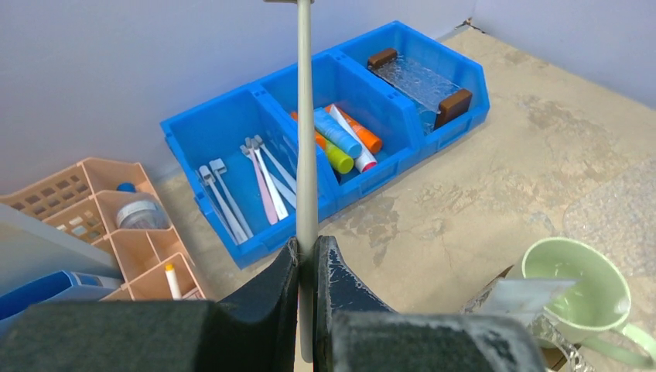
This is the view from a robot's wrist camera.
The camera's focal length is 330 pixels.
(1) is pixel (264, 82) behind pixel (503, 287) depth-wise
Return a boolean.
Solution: True
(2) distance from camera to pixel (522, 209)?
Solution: 0.478 metres.
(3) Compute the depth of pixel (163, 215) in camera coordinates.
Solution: 0.454 metres.
